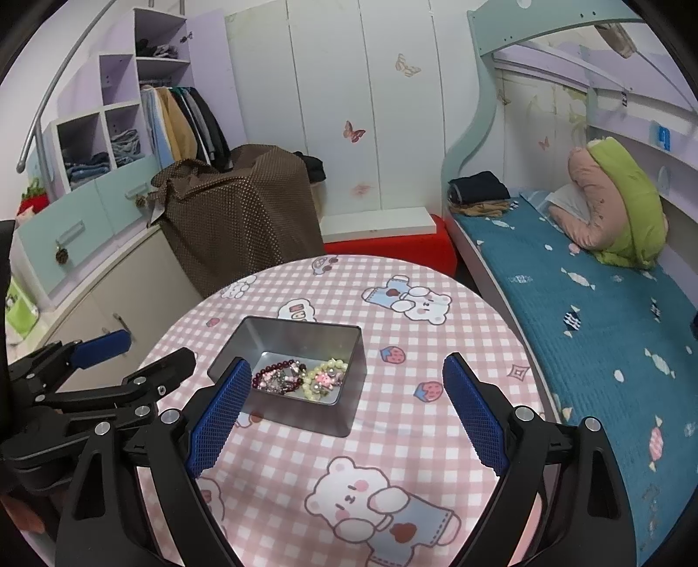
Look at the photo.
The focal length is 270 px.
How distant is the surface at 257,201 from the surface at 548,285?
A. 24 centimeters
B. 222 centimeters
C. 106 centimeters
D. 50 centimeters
C.
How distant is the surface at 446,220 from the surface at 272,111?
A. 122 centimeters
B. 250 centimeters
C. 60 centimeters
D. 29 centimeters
A.
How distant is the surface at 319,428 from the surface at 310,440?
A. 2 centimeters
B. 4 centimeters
A.
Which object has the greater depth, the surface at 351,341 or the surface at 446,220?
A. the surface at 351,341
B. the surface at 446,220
B.
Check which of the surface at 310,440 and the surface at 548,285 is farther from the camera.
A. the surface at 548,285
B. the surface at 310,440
A.
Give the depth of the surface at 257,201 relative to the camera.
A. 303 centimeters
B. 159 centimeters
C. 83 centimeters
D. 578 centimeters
C.
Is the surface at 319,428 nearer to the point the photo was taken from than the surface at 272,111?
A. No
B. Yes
B.
